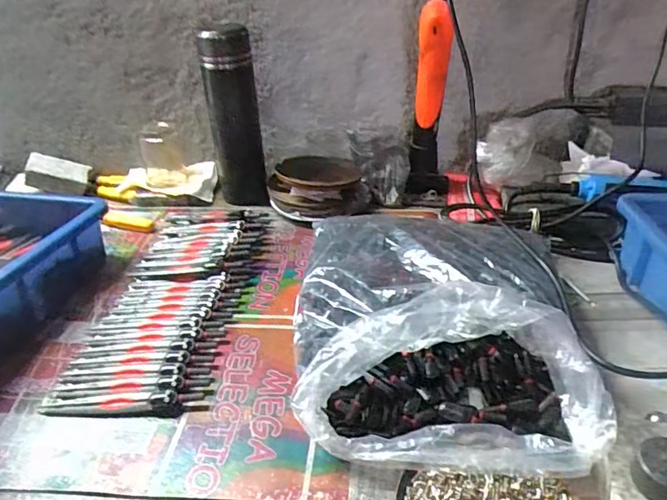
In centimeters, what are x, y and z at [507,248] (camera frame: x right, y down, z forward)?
(17.1, -0.1, 50.1)

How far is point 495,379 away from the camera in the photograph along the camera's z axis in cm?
40.9

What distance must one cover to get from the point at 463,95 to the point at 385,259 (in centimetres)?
32.8

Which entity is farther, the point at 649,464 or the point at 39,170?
the point at 39,170

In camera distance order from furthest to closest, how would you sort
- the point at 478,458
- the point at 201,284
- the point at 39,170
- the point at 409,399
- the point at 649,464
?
the point at 39,170 → the point at 201,284 → the point at 409,399 → the point at 478,458 → the point at 649,464

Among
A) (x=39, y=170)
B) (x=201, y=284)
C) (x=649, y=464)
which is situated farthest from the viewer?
(x=39, y=170)

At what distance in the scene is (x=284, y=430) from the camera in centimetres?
39.2

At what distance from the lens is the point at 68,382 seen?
0.43 metres

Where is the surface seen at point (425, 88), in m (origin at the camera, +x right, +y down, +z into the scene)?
(0.112, -0.197, 0.621)

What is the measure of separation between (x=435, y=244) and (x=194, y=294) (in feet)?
0.81

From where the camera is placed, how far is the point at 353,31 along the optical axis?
65.8 centimetres

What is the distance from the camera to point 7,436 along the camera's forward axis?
392 mm

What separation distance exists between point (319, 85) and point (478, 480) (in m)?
0.54

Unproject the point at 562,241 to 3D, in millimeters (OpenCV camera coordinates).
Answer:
(265, -10, 589)

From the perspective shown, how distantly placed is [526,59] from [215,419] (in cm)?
58.9

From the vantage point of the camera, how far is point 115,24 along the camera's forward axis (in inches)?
27.70

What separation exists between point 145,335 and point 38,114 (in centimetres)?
45.7

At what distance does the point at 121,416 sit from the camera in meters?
0.40

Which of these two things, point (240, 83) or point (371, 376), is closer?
point (371, 376)

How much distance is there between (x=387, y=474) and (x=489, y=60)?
561 millimetres

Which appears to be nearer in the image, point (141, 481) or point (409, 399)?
point (141, 481)

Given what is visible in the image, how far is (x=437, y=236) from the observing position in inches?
20.25

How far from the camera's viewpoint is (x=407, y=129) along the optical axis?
0.71m
